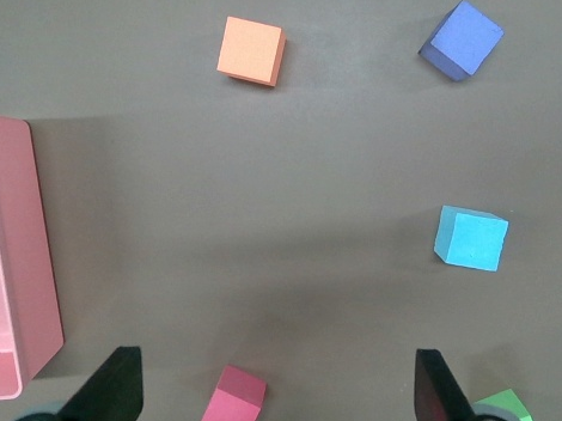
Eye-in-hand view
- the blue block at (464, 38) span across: 6.0 cm.
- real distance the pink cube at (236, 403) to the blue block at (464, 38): 48.7 cm.
